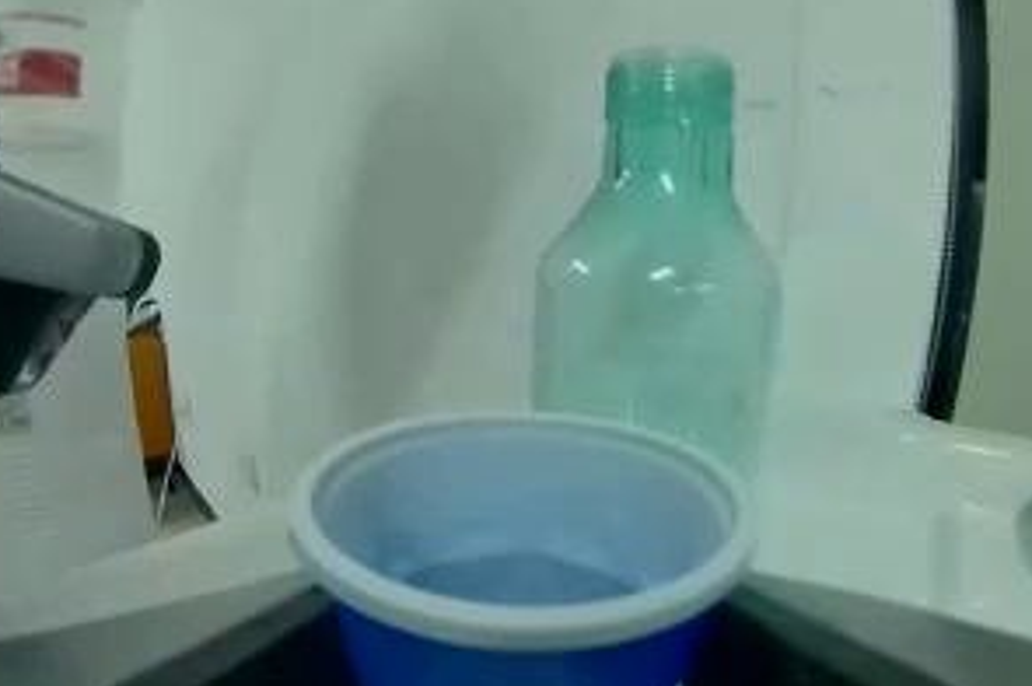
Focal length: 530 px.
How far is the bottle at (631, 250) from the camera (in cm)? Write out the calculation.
True span ≈ 11.2 cm
Edge pixels: (552, 238), (777, 274)
Span in pixels = √((777 - 552)² + (274 - 238)²) = 228 px
Distance from the camera = focal length × true span / span in pixels = 530 × 11.2 / 228 = 26.0 cm
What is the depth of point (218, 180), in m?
0.996
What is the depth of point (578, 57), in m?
0.414
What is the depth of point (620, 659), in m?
0.066
